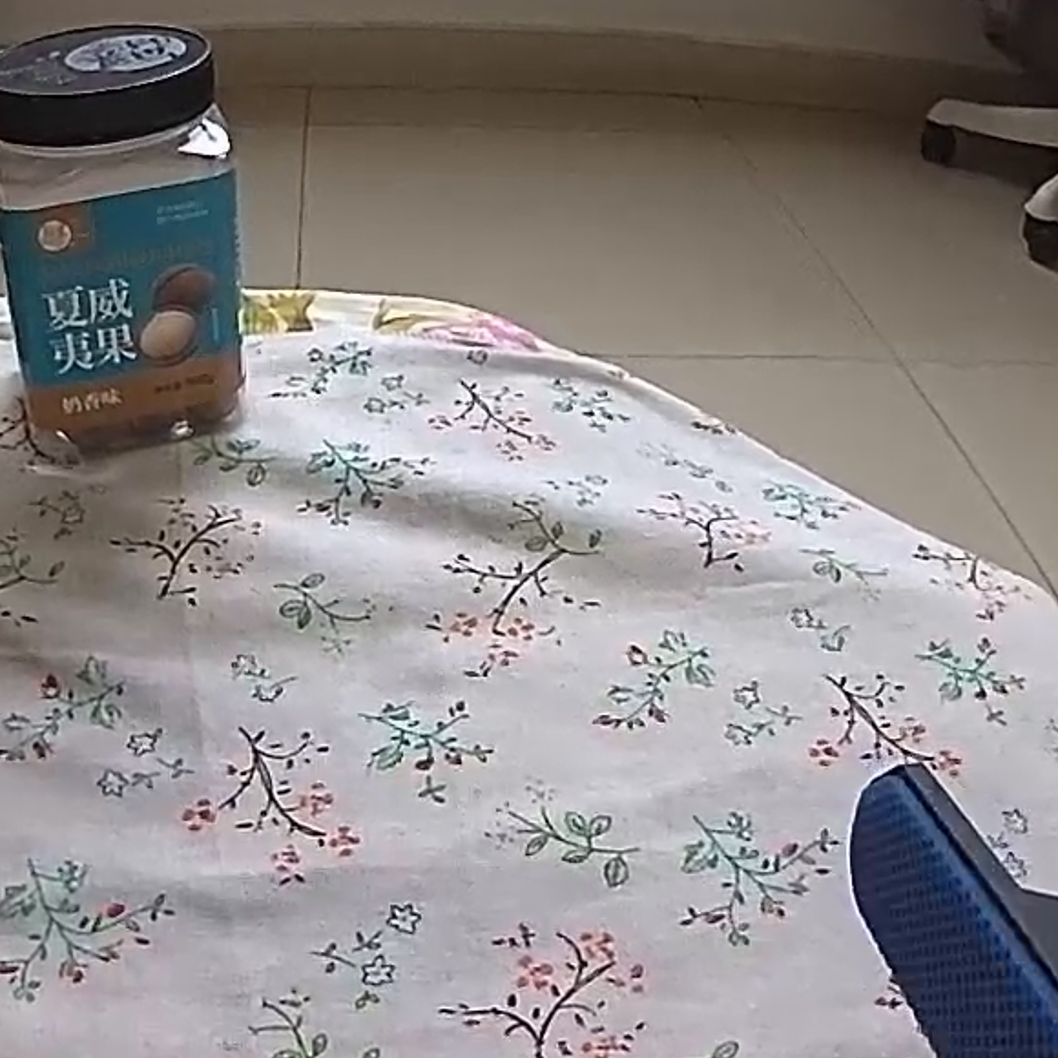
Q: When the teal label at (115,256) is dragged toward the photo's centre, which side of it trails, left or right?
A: left
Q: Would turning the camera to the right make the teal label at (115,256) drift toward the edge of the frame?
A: yes
